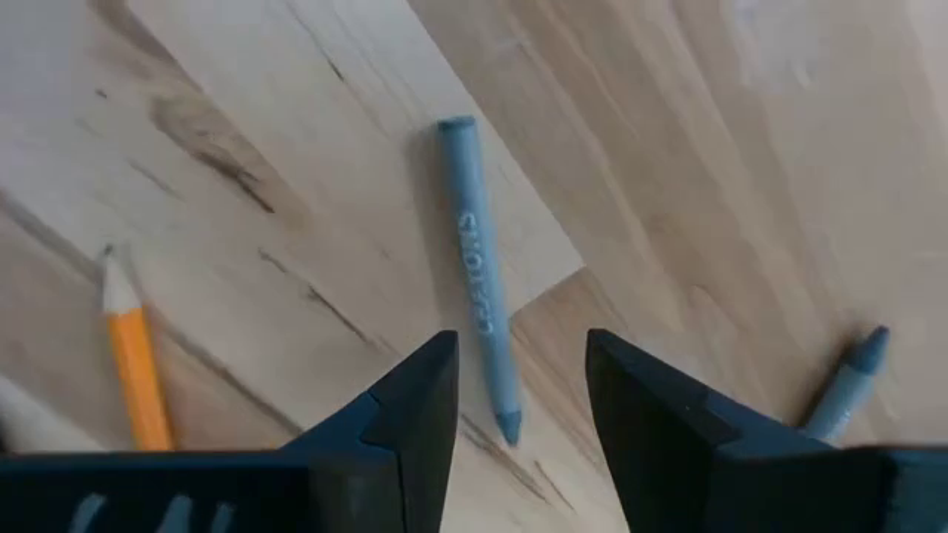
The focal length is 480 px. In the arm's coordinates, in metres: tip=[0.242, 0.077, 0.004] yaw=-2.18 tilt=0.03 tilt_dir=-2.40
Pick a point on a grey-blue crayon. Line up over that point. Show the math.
Grey-blue crayon: at (482, 274)
Spot straight below the gripper: (522, 318)
Gap right in the picture: about -0.010 m
Gap up in the picture: about 0.014 m
Picture right, in the arm's axes = (cos(yaw), sin(yaw)) = (cos(-2.18), sin(-2.18)) = (-0.572, -0.820)
Picture up, in the arm's axes = (-sin(yaw), cos(yaw)) = (0.820, -0.572)
Move = gap right * picture right + gap up * picture up = -0.010 * (-0.572, -0.820) + 0.014 * (0.820, -0.572) = (0.017, 0.000) m
Goal = tip + move = (0.242, 0.077) + (0.017, 0.000) = (0.259, 0.077) m
Length of the move = sqrt(0.017^2 + 0.000^2) = 0.017 m
Already lined up (within 0.02 m)? 0.017 < 0.02, so yes
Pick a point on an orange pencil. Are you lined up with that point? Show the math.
Orange pencil: at (135, 356)
Spot straight below the gripper: (522, 318)
Gap right in the picture: about -0.093 m
Gap up in the picture: about -0.004 m
Picture right, in the arm's axes = (cos(yaw), sin(yaw)) = (cos(-2.18), sin(-2.18)) = (-0.572, -0.820)
Picture up, in the arm's axes = (-sin(yaw), cos(yaw)) = (0.820, -0.572)
Move = gap right * picture right + gap up * picture up = -0.093 * (-0.572, -0.820) + (-0.004) * (0.820, -0.572) = (0.050, 0.079) m
Goal = tip + move = (0.242, 0.077) + (0.050, 0.079) = (0.292, 0.156) m
Length of the move = sqrt(0.050^2 + 0.079^2) = 0.093 m
Lined up (within 0.02 m)? 0.093 >= 0.02, so no
